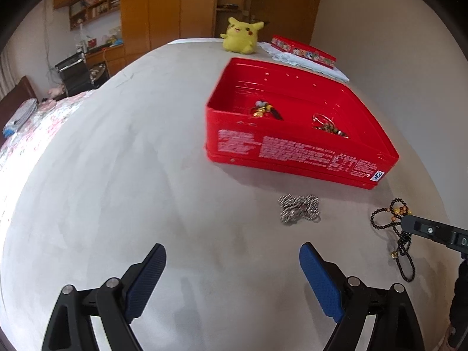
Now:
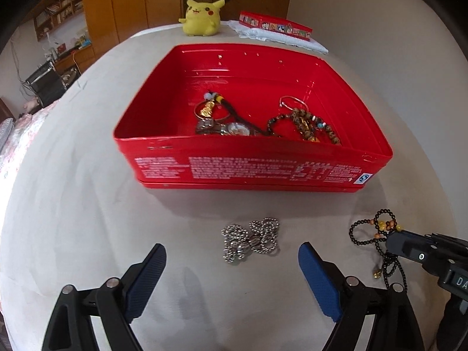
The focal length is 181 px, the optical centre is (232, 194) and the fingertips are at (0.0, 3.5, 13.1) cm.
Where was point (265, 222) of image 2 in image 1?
[310, 197]
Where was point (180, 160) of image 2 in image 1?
[256, 137]
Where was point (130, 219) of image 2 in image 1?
[197, 183]
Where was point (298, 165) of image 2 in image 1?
[335, 156]
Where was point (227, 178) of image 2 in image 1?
[284, 160]
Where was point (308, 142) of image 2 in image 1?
[344, 139]
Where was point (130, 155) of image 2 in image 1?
[217, 126]
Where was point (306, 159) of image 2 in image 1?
[341, 151]
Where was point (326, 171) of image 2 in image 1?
[352, 164]
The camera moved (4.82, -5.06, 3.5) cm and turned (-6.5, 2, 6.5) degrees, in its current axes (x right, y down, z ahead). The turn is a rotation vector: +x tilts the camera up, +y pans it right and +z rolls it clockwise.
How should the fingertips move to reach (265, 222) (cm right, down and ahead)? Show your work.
Same point in image 1: (310, 197)
Lens distortion: small
With the camera's turn undone = (310, 197) rotated by (6.5, -2, -6.5) degrees = (302, 168)
Shift in y = 168 − 222 = -54 px
Pixels from centre = 168 − 194 = -26 px
Depth = (focal length × move down − pixels from centre × move ahead) / shift = (181 × (-5.06) − (-26) × 3.5) / (-54) = (-915.86 − (-91)) / (-54) = -824.86 / (-54) = 15.3 cm
Right of the camera = (x − centre x) × depth / focal length = (265 − 232) × 15.3 / 181 = 2.8 cm
Down from the camera = (y − centre y) × depth / focal length = (222 − 194) × 15.3 / 181 = 2.4 cm
From the fingertips = (right, down, depth) − fingertips = (2.8, 2.4, 15.3) − (0.0, 3.5, 13.1) = (2.8, -1.1, 2.2) cm
Between the fingers? no
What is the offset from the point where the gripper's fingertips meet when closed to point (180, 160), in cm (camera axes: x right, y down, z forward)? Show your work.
Same point in image 1: (256, 137)
Lens distortion: small
With the camera's turn undone = (256, 137) rotated by (6.5, -2, -6.5) degrees = (242, 112)
Shift in x = 242 − 180 = 62 px
Pixels from centre = 242 − 232 = 10 px
Depth = (focal length × move right − pixels from centre × move ahead) / shift = (181 × 4.82 − 10 × 3.5) / 62 = (872.42 − 35) / 62 = 837.42 / 62 = 13.5 cm
Right of the camera ≈ -4.1 cm
Down from the camera ≈ -2.7 cm
From the fingertips = (right, down, depth) − fingertips = (-4.1, -2.7, 13.5) − (0.0, 3.5, 13.1) = (-4.1, -6.2, 0.4) cm
Between the fingers? no
